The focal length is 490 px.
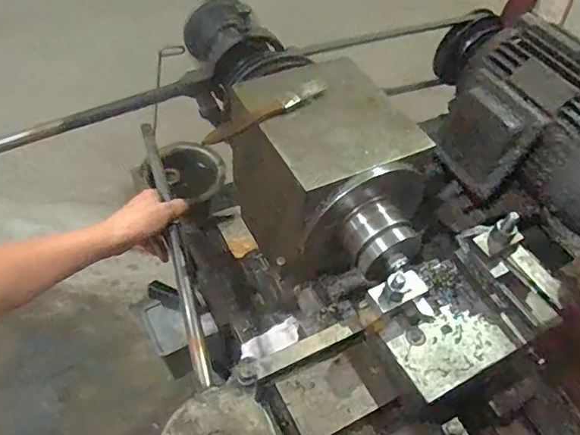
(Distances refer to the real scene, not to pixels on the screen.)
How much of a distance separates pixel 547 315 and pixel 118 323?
1.204 m

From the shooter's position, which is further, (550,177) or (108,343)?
(108,343)

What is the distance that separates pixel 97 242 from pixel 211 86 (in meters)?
0.274

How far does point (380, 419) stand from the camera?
0.478 meters

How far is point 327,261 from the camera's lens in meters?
0.563

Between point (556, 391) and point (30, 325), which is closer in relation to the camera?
point (556, 391)

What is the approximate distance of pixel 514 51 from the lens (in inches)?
27.16

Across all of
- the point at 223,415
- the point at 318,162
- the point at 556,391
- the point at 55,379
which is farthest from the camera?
the point at 55,379

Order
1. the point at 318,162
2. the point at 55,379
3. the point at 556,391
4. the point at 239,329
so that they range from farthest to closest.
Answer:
the point at 55,379 > the point at 239,329 > the point at 556,391 > the point at 318,162

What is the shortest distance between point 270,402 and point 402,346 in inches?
5.46

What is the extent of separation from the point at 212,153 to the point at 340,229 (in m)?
0.365

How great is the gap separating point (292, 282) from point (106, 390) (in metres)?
0.995

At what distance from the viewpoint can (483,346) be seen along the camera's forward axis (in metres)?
0.476

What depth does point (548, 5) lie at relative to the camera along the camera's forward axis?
2.842 feet

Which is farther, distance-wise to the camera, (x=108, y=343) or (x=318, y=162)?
(x=108, y=343)

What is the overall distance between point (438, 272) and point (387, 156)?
140 millimetres

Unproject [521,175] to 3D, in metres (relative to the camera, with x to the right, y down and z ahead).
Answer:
(0.316, -0.058, 0.668)

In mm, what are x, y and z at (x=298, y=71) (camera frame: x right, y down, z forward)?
(10, -170, 570)

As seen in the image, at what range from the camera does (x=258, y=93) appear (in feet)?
1.766

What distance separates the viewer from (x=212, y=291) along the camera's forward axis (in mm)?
743

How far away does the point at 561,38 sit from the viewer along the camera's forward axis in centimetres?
66.4

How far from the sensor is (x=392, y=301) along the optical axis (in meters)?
0.454

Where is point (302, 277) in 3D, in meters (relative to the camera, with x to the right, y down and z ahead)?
(0.014, 0.072, 0.582)
